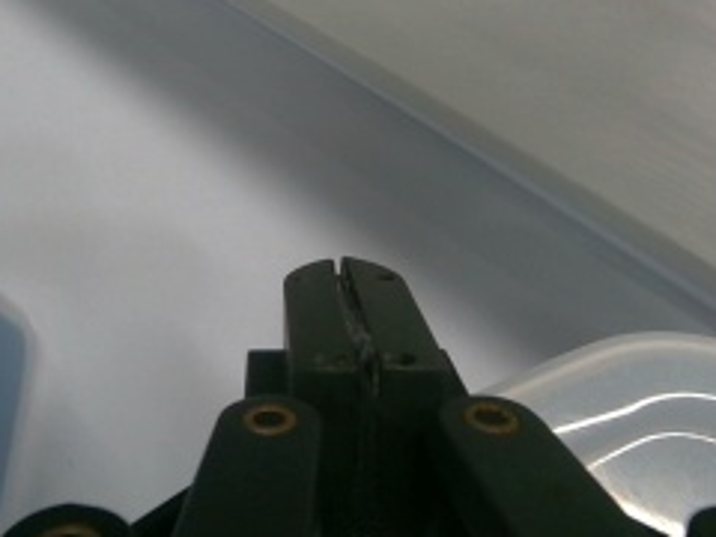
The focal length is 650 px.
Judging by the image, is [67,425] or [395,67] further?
[395,67]

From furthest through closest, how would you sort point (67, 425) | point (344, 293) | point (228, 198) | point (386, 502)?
1. point (228, 198)
2. point (67, 425)
3. point (344, 293)
4. point (386, 502)

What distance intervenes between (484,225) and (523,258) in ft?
0.046

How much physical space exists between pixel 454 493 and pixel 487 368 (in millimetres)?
105

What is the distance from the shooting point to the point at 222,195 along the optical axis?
190mm

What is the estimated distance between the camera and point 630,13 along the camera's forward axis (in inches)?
7.84

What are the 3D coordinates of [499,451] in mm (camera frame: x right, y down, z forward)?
(14, 19, 68)

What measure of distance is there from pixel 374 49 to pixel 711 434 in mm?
133

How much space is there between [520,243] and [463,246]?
0.015 meters

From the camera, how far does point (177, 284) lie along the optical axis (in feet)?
0.585

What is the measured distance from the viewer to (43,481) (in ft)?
0.511

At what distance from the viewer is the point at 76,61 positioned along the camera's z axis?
0.211 metres

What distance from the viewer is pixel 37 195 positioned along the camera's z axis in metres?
0.190

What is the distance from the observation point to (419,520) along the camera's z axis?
0.261 feet

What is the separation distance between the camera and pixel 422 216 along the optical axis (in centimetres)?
18.8

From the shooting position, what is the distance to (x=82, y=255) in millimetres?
182

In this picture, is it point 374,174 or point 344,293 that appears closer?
point 344,293

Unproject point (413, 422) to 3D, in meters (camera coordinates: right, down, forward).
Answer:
(0.006, 0.019, 0.080)

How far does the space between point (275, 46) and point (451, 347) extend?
115 millimetres

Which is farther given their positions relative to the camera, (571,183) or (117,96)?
(117,96)

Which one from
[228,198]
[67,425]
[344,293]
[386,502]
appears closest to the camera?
[386,502]

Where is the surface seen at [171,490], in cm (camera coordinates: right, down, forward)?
(-4.6, 5.5, 15.6)

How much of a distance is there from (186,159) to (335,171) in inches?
1.81
